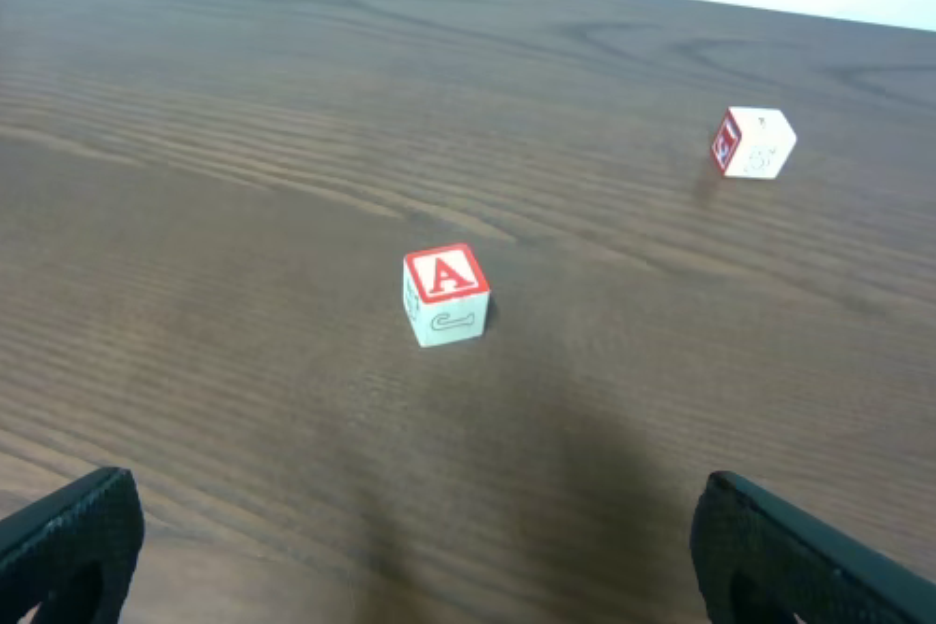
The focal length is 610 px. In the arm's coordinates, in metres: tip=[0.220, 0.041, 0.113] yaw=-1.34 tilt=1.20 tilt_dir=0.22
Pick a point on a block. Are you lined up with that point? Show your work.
Block: pixel (447, 288)
Where the gripper would land if lowered vertically: below the image
Error right in the image: about 0.018 m
Error up in the image: about 0.131 m
Image right, in the arm's axes = (cos(yaw), sin(yaw)) = (cos(-1.34), sin(-1.34)) = (0.229, -0.973)
Image up, in the arm's axes = (-sin(yaw), cos(yaw)) = (0.973, 0.229)
Move = error right * image right + error up * image up = 0.018 * (0.229, -0.973) + 0.131 * (0.973, 0.229) = (0.132, 0.012) m
Target = tip + move = (0.220, 0.041) + (0.132, 0.012) = (0.352, 0.053) m
Distance to move = sqrt(0.132^2 + 0.012^2) = 0.133 m
Lined up (within 0.02 m)? 0.133 >= 0.02, so no
